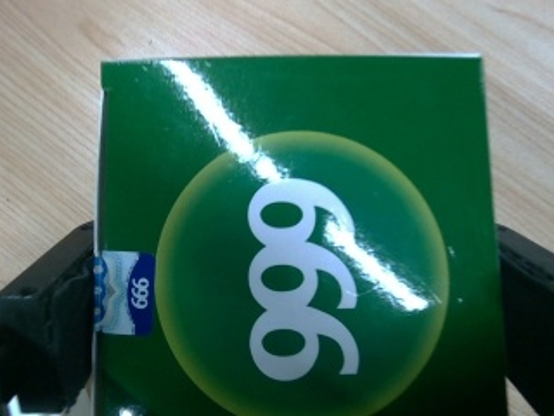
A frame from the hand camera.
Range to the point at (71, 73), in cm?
14.8 centimetres
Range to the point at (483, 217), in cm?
7.6 centimetres
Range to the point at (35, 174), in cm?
14.4 centimetres
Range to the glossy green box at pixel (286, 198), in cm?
7.4 centimetres
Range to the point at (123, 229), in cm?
7.2 centimetres
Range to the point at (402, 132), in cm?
7.6 centimetres
